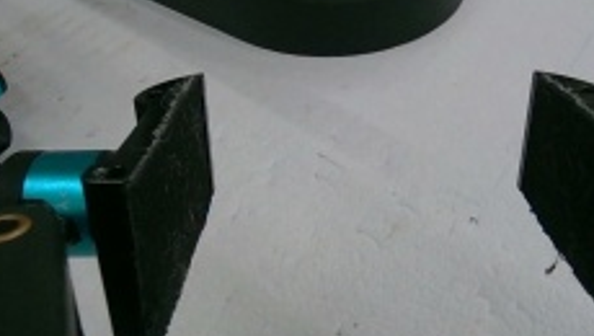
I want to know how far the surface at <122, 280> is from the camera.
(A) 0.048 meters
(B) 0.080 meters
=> (B)
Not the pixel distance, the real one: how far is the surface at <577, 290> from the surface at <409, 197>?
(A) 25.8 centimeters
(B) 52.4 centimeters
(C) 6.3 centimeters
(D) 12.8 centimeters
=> (C)
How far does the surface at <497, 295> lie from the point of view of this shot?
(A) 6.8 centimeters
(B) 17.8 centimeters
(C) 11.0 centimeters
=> (B)
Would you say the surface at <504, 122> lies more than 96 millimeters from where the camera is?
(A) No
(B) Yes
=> (B)
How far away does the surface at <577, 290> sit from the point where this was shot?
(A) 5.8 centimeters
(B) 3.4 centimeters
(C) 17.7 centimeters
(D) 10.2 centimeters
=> (C)
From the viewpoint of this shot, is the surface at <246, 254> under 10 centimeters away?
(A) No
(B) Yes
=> (A)
